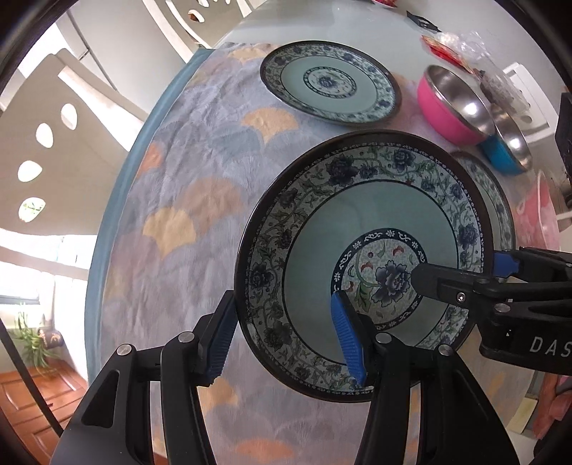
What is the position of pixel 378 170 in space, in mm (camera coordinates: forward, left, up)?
(124, -59, 44)

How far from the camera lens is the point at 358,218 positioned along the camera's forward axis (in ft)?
0.430

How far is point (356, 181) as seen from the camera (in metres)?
0.127

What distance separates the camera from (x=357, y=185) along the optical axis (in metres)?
0.128

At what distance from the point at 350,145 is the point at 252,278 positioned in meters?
0.095

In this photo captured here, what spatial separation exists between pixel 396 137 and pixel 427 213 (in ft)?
0.181

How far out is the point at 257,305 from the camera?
12.4 cm

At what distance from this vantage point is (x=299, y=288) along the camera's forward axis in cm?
13.3

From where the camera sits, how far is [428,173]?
0.392 feet

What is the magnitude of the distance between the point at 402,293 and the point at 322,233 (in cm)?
6.9

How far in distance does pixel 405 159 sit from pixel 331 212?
6.0 centimetres

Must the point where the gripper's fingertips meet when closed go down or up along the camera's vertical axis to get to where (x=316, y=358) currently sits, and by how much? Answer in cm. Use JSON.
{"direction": "down", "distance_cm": 4.3}

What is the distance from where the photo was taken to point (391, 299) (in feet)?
0.435

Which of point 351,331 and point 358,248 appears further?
point 358,248

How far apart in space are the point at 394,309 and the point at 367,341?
73 millimetres

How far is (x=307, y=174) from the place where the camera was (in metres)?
0.120

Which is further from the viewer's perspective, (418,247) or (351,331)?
(418,247)

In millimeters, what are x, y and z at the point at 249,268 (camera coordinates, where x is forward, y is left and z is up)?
(122, 19, -15)

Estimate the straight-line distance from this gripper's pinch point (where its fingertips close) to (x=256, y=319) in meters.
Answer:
0.020

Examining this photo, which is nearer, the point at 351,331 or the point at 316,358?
the point at 351,331

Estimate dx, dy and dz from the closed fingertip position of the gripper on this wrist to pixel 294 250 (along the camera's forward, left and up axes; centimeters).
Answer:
(0.1, -0.7, 2.9)

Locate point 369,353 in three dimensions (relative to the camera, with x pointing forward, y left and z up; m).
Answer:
(0.068, -0.030, -0.040)

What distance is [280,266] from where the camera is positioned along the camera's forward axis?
130mm

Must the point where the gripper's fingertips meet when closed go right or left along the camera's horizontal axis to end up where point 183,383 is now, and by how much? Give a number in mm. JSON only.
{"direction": "left", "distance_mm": 30}

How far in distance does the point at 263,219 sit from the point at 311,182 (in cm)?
3.4
